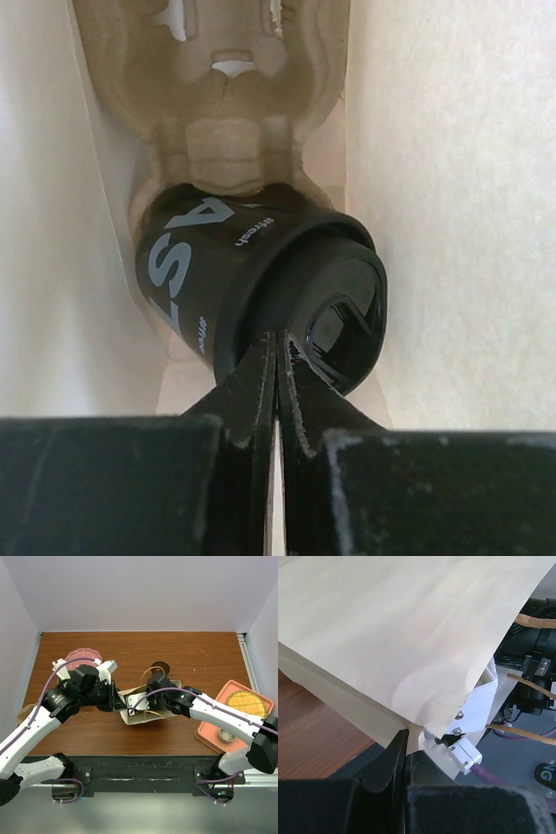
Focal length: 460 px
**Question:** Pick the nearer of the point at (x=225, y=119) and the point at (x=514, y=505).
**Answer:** point at (x=514, y=505)

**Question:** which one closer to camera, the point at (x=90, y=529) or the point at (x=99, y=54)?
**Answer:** point at (x=90, y=529)

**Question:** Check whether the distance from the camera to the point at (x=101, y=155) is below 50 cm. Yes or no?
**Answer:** Yes.

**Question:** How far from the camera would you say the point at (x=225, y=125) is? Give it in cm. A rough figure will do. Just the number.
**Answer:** 26

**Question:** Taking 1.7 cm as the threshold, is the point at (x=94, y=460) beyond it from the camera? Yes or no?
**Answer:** Yes.

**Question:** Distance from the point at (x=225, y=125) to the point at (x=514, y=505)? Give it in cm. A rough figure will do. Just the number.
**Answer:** 25

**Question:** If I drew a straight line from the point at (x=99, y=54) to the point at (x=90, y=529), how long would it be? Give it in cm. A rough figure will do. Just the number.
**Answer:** 25

